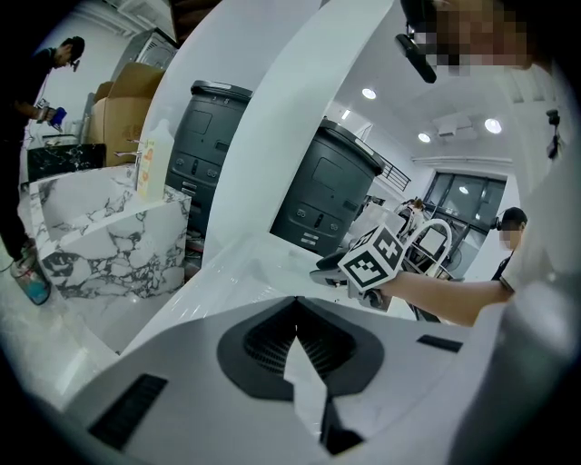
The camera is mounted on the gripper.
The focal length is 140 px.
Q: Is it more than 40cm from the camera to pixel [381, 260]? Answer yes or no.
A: no
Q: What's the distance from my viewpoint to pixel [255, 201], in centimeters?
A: around 41.4cm
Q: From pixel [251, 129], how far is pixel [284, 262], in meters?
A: around 0.402m
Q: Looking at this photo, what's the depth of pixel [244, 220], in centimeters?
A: around 43.8cm
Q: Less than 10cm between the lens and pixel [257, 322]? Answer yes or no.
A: yes
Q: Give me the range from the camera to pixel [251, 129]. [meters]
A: around 0.336m
